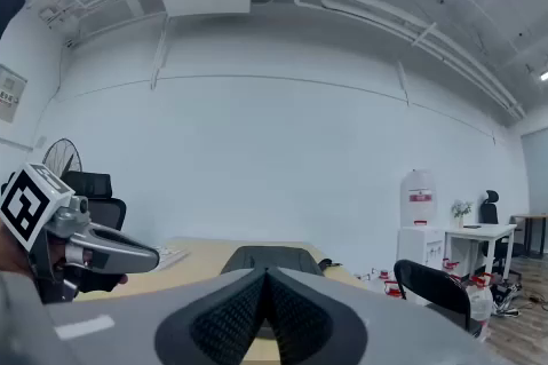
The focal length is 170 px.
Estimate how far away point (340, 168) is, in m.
1.250
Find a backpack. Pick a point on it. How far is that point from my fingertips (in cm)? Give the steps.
Where the fingertips would meet: at (255, 267), depth ≈ 10.7 cm
Backpack: at (265, 261), depth ≈ 61.4 cm
Ahead = object depth − fingertip depth = 61.4 − 10.7 = 50.7 cm
Right of the fingertips ≈ 0.6 cm
Down from the fingertips ≈ 23.0 cm
Total distance = √(ahead² + right² + down²) = √(50.7² + 0.6² + 23.0²) = 55.7 cm
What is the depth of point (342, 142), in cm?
126.7
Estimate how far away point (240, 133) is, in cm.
122.4
